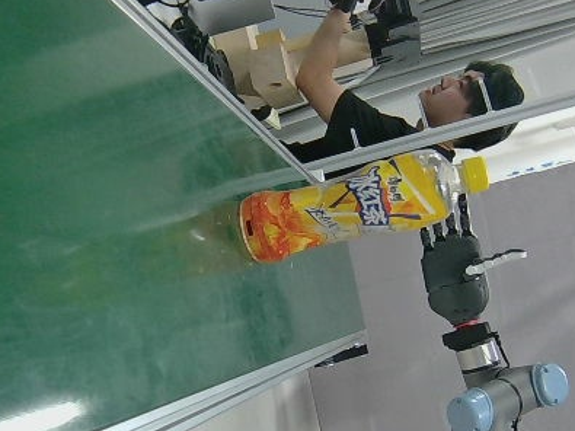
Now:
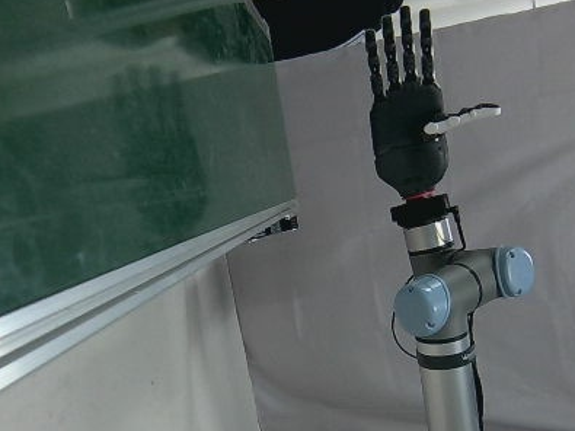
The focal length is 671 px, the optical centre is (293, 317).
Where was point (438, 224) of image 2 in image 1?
[484, 347]
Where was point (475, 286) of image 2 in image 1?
[515, 397]
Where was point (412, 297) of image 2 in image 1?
[460, 407]
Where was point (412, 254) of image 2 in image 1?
[465, 372]
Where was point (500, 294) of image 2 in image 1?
[539, 404]
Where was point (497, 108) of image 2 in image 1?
[523, 252]
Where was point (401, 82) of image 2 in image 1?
[444, 235]
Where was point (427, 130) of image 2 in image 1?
[468, 271]
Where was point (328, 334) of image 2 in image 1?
out of view
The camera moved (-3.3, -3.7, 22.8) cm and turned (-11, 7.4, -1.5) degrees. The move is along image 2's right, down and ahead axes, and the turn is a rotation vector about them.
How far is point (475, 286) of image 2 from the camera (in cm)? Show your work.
Same point in image 1: (515, 397)
Lens distortion: small
With the camera's turn undone = (515, 397) rotated by (11, -7.4, 1.5) degrees = (421, 272)
Parallax in x = 421 - 475 = -54 px
Pixels from centre = 421 - 293 = 128 px
Depth = (focal length · move right - pixels from centre · move ahead) / parallax = (671 · (-3.3) - 128 · 22.8) / (-54) = (-2214.3 - 2918.4) / (-54) = -5132.7 / (-54) = 95.0 cm
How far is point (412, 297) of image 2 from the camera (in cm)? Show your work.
Same point in image 1: (460, 407)
Lens distortion: small
With the camera's turn undone = (460, 407) rotated by (11, -7.4, 1.5) degrees = (369, 280)
Parallax in x = 369 - 412 = -43 px
Pixels from centre = 369 - 293 = 76 px
Depth = (focal length · move right - pixels from centre · move ahead) / parallax = (671 · (-3.3) - 76 · 22.8) / (-43) = (-2214.3 - 1732.8) / (-43) = -3947.1 / (-43) = 91.8 cm
